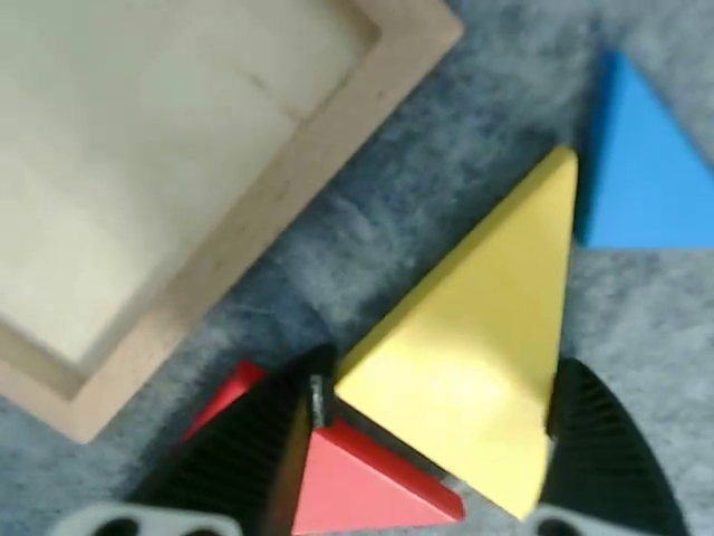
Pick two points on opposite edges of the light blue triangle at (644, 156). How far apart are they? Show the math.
Physical span ~ 3.0 cm
Endpoints: (644, 79), (644, 248)
Apparent span = 248 - 79 = 169 px
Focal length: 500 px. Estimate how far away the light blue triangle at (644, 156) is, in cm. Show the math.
Distance = focal length * physical span / apparent span = 500 * 3.0 / 169 = 8.9 cm
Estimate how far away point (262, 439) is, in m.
0.091
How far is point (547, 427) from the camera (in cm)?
11.1
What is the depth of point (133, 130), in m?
0.096
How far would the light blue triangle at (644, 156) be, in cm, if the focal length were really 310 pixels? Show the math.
Distance = focal length * physical span / apparent span = 310 * 3.0 / 169 = 5.5 cm
